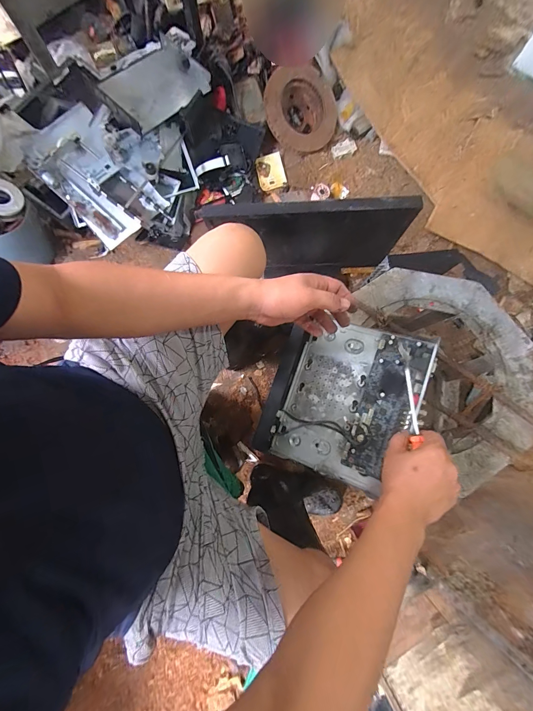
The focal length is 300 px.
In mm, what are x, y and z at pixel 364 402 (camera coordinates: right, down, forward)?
(158, 76, 491)

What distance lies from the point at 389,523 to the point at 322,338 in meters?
0.310

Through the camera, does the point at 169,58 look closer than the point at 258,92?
Yes

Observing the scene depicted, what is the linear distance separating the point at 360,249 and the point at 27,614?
89.4cm

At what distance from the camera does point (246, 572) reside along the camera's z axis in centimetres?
39.8

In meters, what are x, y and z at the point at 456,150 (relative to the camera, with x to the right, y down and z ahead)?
(0.621, -0.672, 0.992)

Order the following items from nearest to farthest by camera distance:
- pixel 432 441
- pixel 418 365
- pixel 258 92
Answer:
pixel 432 441
pixel 418 365
pixel 258 92

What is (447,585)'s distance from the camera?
612 mm

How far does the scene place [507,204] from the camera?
0.957m

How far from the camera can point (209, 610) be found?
377 mm

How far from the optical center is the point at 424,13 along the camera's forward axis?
1105mm

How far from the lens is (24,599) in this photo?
17.5cm

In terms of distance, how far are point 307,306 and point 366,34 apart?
1298 mm

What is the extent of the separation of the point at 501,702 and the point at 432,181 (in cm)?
123.0

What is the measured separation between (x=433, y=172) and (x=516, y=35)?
66.8 cm

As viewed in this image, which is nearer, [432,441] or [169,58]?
[432,441]

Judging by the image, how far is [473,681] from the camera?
49.6 centimetres

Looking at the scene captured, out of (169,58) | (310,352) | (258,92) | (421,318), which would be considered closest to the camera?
(310,352)

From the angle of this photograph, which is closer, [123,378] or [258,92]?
[123,378]

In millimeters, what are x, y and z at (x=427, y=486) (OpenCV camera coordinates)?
(182, 148, 342)

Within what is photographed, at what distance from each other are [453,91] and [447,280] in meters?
0.936

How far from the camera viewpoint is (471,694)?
1.588ft

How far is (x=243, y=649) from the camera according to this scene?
14.43 inches
